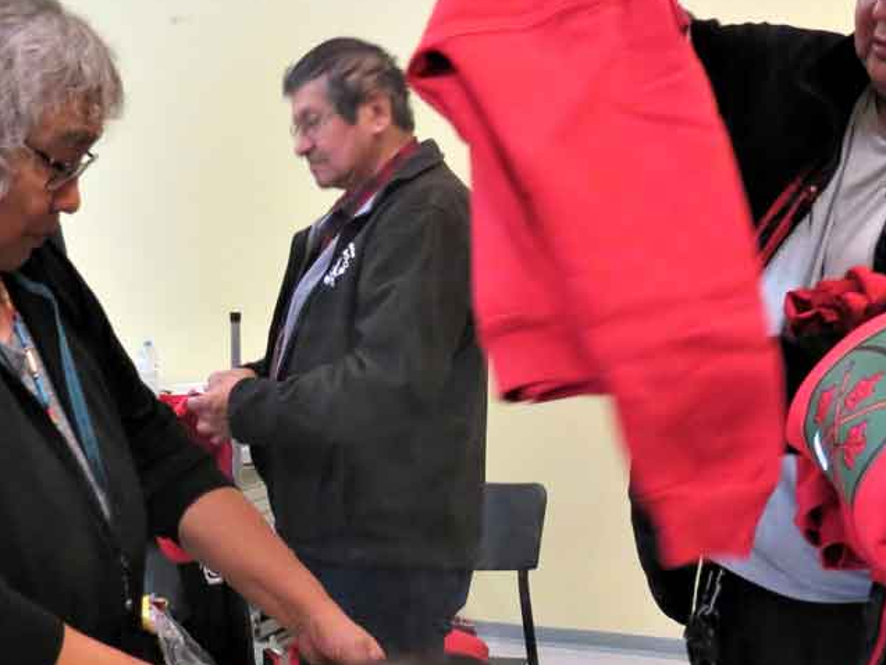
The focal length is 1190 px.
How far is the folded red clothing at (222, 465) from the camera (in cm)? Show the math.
Edge pixels: (194, 389), (191, 563)
Real size: about 37.7 cm
Size in the image = sqrt((194 - 191)^2 + (563 - 389)^2) = 174 px
Distance from the camera = focal length * real size / size in the image = 1190 * 37.7 / 174 = 257.8 cm
